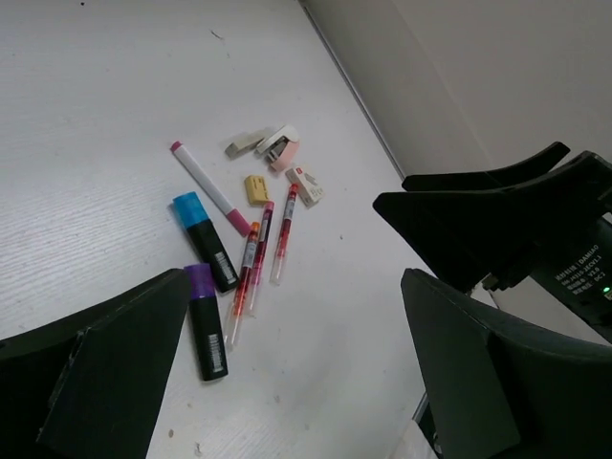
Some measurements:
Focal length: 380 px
Q: Which side edge of the image, right or left, would the purple cap at (201, 274) reach if pushed sideways along the longest route out?
A: right
Q: Looking at a transparency of this image from its reverse side, is the purple cap at (201, 274) to the left or right?
A: right
Q: Is the right half of the image free of the blue cap at (189, 209)?
A: yes
